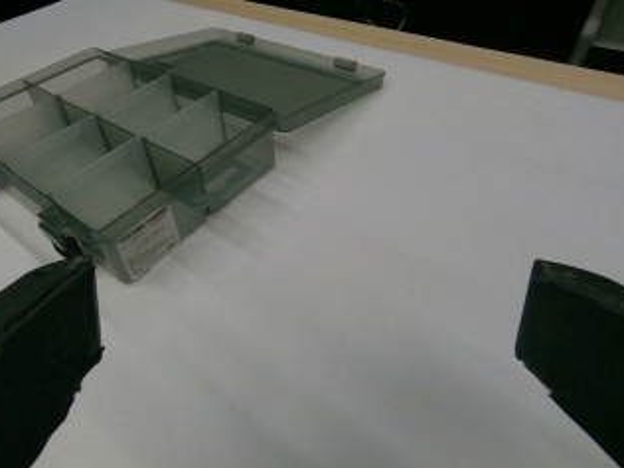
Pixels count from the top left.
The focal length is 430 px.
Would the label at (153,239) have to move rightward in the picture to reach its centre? yes
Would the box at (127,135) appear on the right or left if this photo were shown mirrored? right
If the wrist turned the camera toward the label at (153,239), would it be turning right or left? left
